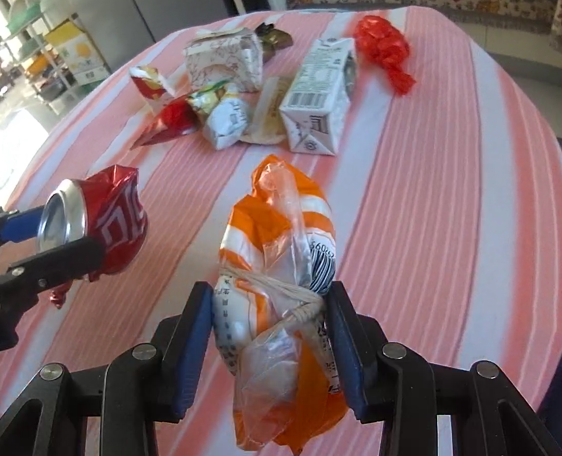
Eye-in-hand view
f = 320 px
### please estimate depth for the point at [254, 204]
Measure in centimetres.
11.0 cm

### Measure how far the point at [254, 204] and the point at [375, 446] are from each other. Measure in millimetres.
135 mm

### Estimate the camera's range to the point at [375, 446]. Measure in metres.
0.131 m

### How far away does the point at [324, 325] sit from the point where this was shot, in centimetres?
9.5 cm

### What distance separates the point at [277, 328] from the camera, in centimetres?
8.9 cm

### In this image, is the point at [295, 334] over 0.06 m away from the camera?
Yes

